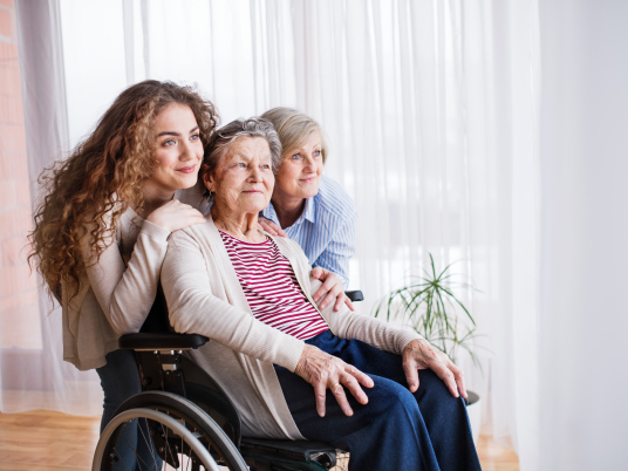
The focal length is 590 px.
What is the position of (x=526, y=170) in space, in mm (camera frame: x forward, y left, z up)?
(2586, -934, 286)

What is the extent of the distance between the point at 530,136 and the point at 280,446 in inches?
72.1

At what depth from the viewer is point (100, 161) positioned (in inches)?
62.1

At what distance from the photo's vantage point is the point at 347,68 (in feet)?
9.06

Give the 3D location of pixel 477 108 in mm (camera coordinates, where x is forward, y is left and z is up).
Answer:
(2644, -734, 571)

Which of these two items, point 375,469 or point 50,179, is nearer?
point 375,469

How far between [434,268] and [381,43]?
1056mm

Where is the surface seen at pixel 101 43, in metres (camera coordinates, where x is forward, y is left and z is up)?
(3.14, 1.14, 1.02)

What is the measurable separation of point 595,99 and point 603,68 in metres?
0.12

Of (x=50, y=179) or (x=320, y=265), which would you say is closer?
(x=50, y=179)

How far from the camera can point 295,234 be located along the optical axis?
2.04 metres

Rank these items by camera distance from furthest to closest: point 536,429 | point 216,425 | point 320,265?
point 536,429 > point 320,265 > point 216,425

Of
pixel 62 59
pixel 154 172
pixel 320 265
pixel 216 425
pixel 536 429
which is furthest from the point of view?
pixel 62 59

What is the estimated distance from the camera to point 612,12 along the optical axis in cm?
232

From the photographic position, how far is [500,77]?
258 cm

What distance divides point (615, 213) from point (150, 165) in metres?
1.83

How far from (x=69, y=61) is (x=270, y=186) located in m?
2.04

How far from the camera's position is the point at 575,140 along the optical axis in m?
2.41

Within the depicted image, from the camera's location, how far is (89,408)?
330 cm

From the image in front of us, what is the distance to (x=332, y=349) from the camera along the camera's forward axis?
1671mm

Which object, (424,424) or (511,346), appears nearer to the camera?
(424,424)

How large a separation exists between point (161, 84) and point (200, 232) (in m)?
0.43

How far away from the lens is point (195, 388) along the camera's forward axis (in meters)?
1.48
